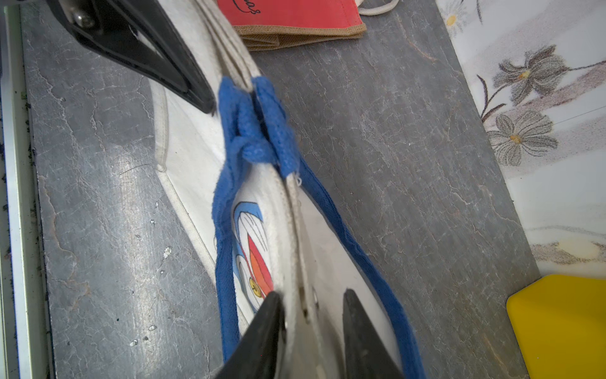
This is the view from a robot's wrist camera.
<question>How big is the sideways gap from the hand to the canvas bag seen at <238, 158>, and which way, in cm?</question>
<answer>Left 3 cm.</answer>
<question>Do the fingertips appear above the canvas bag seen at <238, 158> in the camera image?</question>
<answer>No.</answer>
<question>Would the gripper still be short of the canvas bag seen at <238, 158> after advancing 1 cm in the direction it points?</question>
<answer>Yes.</answer>
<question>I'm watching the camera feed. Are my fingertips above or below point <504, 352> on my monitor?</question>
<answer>Above.</answer>
